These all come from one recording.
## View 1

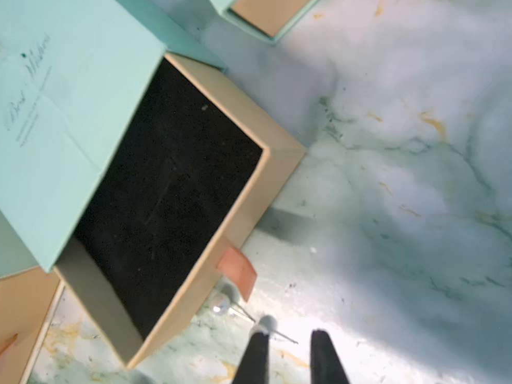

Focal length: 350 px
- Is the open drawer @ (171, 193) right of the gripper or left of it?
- Left
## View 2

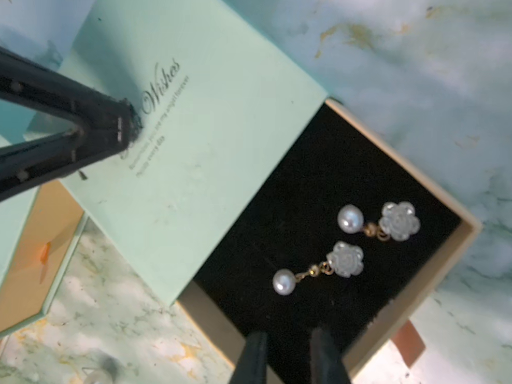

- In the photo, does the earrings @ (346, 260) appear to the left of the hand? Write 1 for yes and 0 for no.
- 0
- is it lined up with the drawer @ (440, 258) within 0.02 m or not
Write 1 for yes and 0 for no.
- 0
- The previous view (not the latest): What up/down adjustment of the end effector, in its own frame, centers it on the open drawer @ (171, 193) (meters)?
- 0.02 m up
